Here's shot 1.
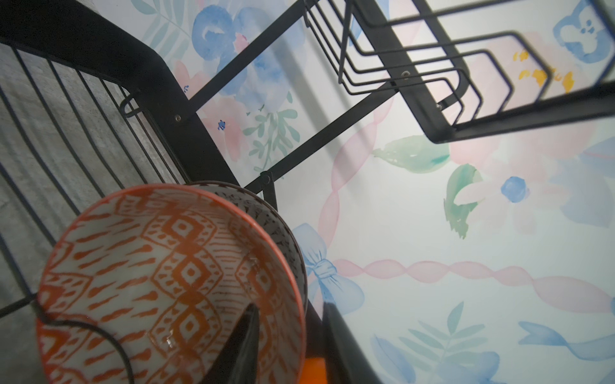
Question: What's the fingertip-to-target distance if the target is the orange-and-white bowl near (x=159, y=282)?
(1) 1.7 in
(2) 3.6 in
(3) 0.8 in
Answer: 2

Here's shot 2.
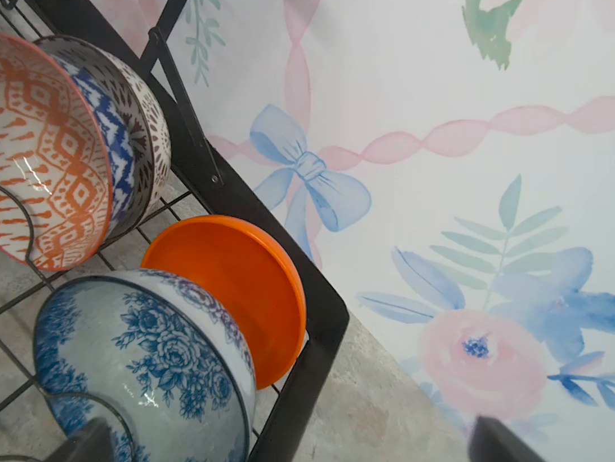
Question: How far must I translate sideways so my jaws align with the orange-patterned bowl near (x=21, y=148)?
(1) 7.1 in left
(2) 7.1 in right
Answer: 1

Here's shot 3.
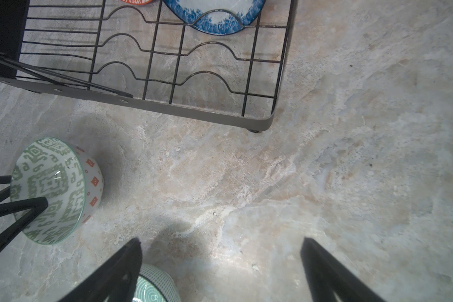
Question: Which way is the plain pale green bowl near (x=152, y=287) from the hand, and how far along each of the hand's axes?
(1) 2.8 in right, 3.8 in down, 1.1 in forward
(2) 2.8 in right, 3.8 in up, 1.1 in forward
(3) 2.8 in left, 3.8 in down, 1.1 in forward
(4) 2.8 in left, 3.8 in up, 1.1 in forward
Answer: 3

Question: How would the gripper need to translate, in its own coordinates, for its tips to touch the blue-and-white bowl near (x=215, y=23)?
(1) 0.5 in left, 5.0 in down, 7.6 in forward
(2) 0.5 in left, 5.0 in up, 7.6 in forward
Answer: 2

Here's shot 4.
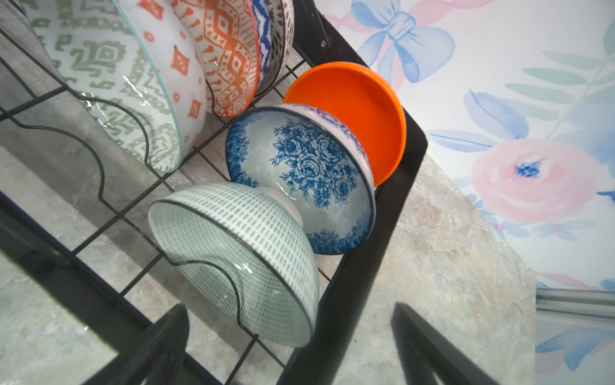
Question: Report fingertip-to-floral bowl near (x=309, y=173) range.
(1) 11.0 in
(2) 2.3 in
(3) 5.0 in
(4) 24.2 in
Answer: 3

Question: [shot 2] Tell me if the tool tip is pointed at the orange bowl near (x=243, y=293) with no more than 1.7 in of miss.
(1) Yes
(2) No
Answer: 2

